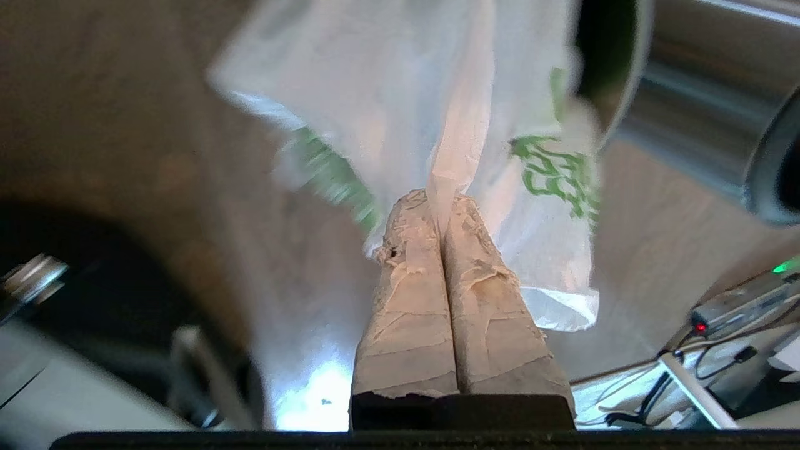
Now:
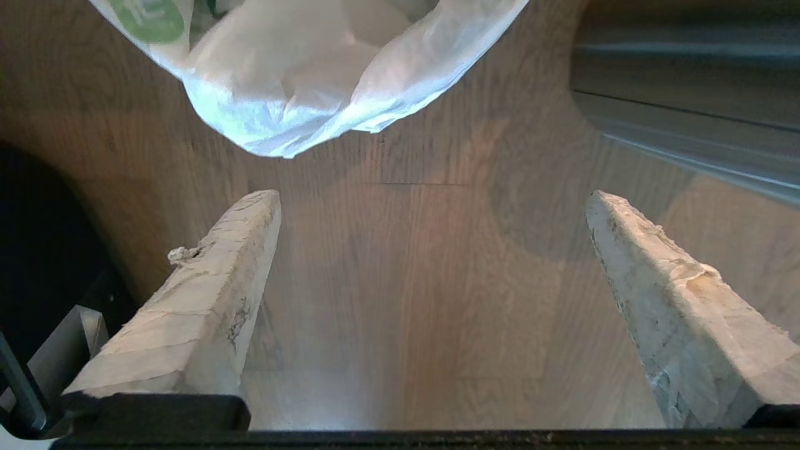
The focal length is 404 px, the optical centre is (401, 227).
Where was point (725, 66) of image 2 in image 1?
[650, 103]
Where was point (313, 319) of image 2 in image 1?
[344, 293]
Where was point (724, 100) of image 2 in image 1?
[649, 124]
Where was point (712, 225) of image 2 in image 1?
[629, 167]
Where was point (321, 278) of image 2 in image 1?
[348, 263]
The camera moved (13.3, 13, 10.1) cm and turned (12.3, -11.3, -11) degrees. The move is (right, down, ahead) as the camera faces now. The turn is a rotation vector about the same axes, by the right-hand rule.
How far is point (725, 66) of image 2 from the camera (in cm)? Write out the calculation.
Match in image 1: (650, 103)
Lens distortion: small
With the camera's turn undone = (650, 103) rotated by (-12.3, 11.3, 11) degrees = (780, 244)
Parallax in y = 244 − 66 = 178 px
Pixels from centre = 244 − 227 = 17 px
Depth = (focal length × move down − pixels from centre × move ahead) ÷ parallax = (404 × 13 − 17 × 10.1) ÷ 178 = (5252 − 171.7) ÷ 178 = 5080.3 ÷ 178 = 28.5 cm
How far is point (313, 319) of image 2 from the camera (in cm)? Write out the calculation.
Match in image 1: (344, 293)
Lens distortion: small
With the camera's turn undone = (344, 293) rotated by (-12.3, 11.3, 11) degrees = (402, 380)
Parallax in x = 402 − 313 = 89 px
Pixels from centre = 402 − 401 = 1 px
Depth = (focal length × move right − pixels from centre × move ahead) ÷ parallax = (404 × 13.3 − 1 × 10.1) ÷ 89 = (5373.2 − 10.1) ÷ 89 = 5363.1 ÷ 89 = 60.3 cm
